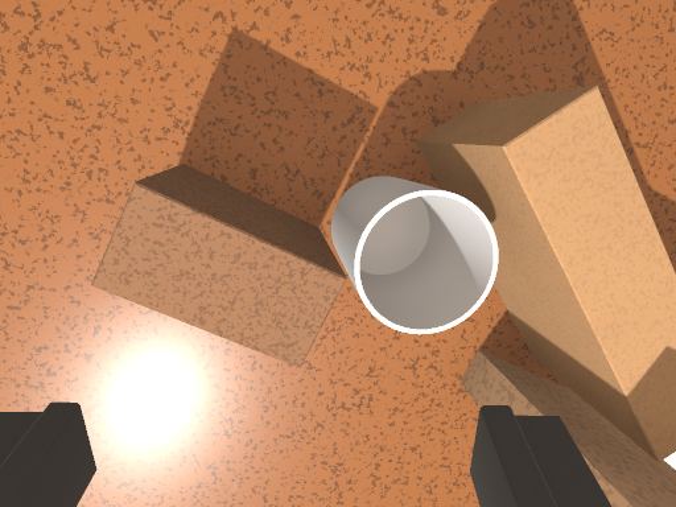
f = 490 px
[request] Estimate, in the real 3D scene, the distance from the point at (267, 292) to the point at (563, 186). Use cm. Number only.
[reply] 12.8
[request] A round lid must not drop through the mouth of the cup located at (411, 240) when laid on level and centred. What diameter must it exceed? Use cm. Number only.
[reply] 6.4
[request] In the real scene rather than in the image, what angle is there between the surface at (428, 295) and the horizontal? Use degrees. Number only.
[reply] 89
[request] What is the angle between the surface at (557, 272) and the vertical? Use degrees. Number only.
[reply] 1
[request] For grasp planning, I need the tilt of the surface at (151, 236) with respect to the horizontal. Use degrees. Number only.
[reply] 0
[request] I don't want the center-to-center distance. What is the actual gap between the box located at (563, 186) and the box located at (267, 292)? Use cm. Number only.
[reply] 8.0
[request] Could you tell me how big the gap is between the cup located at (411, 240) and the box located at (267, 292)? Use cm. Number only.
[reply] 0.6
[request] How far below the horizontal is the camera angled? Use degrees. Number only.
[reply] 74
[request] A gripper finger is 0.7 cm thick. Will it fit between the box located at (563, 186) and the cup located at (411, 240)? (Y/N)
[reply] Y
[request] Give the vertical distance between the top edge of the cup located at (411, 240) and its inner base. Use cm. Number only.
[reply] 8.8
